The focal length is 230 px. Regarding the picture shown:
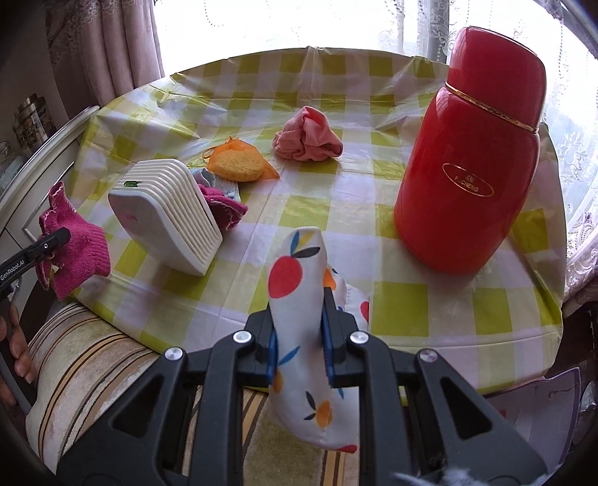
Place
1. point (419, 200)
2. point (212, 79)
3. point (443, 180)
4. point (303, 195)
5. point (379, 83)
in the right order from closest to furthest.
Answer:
point (443, 180)
point (419, 200)
point (303, 195)
point (379, 83)
point (212, 79)

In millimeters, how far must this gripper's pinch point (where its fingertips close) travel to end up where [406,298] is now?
122

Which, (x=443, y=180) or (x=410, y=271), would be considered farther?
(x=410, y=271)

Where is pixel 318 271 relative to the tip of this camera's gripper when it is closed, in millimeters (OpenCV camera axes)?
(6, -20, -33)

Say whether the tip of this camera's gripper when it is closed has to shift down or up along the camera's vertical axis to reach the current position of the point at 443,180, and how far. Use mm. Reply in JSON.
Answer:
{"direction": "up", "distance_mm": 77}

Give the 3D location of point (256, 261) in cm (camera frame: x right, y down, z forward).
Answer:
(-4.8, 3.1, 23.9)

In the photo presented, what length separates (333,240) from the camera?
250mm

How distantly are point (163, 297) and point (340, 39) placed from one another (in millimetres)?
646

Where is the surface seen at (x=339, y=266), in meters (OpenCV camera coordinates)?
(0.037, 0.034, 0.228)

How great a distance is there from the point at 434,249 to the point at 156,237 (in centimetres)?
25.6

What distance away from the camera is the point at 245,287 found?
219mm

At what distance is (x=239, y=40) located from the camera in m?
0.449

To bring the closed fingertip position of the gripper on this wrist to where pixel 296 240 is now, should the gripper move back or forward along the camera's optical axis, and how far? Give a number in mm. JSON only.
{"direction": "back", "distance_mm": 23}

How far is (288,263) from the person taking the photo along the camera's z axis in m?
0.097

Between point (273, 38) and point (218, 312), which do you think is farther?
point (273, 38)

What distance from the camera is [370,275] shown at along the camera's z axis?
217 millimetres

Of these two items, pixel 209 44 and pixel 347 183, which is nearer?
pixel 347 183

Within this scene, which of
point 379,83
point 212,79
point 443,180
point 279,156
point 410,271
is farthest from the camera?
point 212,79

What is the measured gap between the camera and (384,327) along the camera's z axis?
0.182 metres

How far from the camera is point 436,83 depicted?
37.6 cm

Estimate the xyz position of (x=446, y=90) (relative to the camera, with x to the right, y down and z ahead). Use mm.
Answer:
(118, -116, 134)

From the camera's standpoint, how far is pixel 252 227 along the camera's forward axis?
271mm

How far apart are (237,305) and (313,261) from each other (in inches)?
5.58

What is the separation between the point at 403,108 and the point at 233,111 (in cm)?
38.8

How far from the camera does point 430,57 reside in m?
0.394

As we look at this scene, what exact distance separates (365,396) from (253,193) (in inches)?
11.58

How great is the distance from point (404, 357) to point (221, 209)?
0.216 meters
